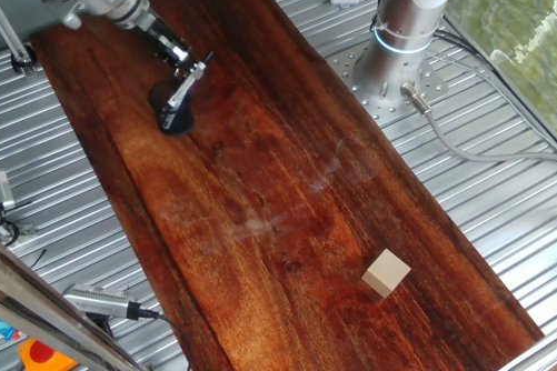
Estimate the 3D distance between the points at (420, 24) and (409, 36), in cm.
3.4
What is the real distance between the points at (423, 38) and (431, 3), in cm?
9.6
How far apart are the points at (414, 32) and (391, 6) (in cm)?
7.1
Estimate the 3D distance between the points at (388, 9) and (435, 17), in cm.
9.1
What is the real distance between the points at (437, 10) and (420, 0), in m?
0.06
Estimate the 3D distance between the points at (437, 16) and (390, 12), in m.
0.09
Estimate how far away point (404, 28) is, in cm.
102.0
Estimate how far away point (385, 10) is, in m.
1.03
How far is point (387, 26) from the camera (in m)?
1.04
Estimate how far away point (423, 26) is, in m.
1.01
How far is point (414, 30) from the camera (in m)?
1.02
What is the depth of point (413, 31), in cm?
102.2
